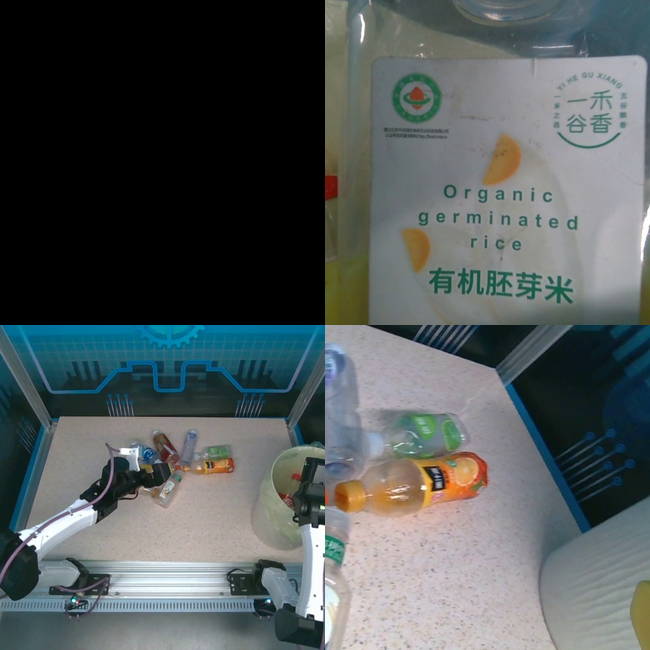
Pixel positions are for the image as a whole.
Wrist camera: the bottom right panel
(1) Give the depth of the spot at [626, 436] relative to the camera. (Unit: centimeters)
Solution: 69 cm.
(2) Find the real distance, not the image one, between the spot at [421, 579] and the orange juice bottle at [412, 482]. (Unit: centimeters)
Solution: 11 cm.
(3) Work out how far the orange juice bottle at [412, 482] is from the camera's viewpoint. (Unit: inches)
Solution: 14 in.
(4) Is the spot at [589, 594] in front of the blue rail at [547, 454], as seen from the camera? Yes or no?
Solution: Yes.
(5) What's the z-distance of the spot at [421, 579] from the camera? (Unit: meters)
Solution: 0.37 m.
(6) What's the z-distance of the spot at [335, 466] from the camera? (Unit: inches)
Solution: 12 in.
